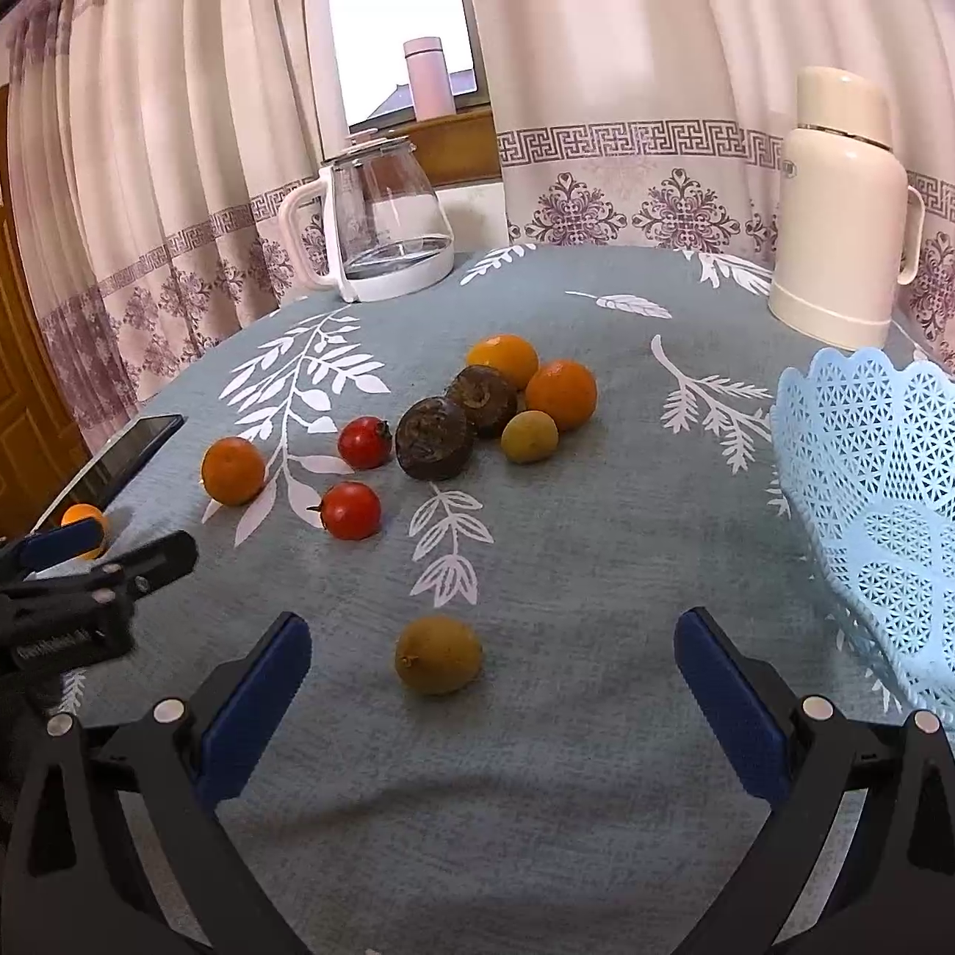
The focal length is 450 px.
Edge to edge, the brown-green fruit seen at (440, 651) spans 28mm.
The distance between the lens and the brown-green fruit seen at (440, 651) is 134mm.
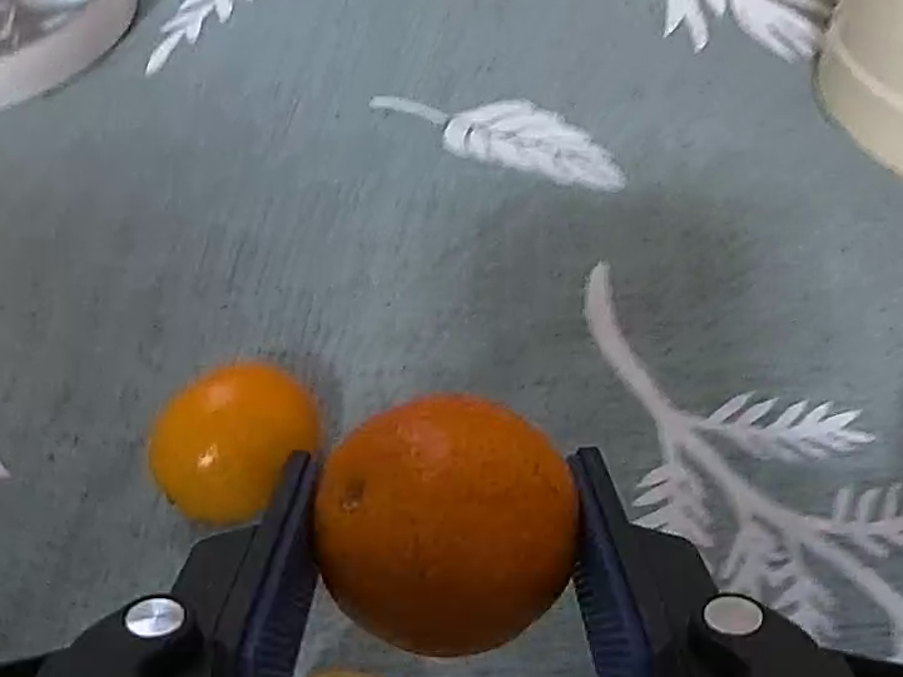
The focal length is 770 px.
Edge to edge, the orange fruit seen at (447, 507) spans 36mm.
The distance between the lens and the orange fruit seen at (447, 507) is 97mm.
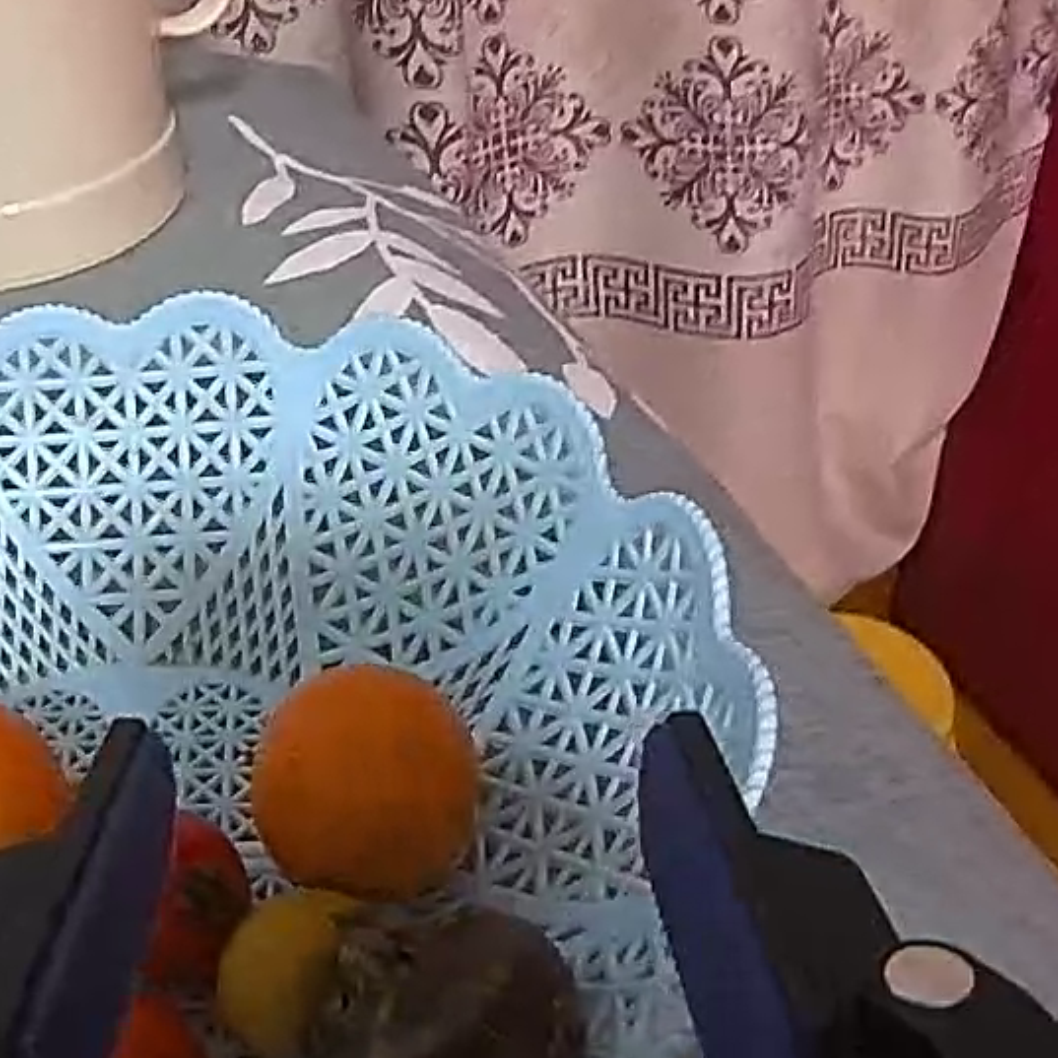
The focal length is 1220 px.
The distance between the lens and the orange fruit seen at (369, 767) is 181mm.
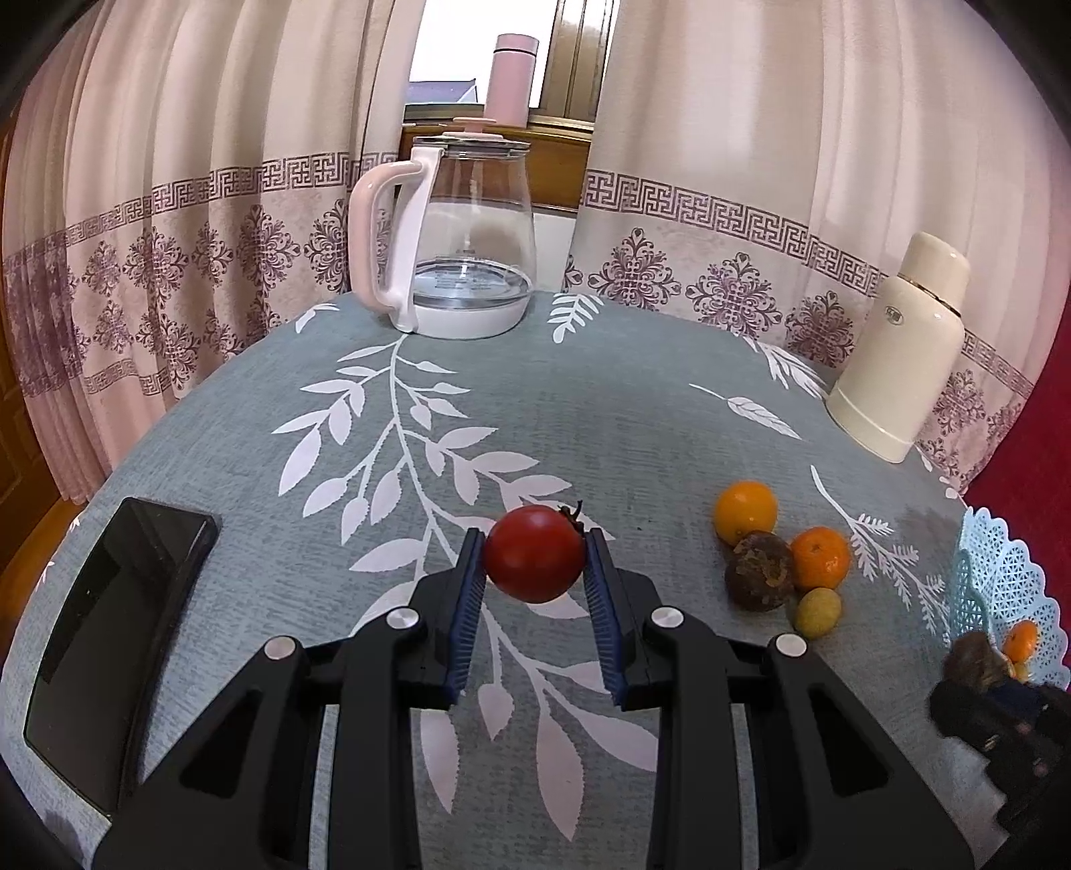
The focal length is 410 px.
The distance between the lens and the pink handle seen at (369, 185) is 250mm.
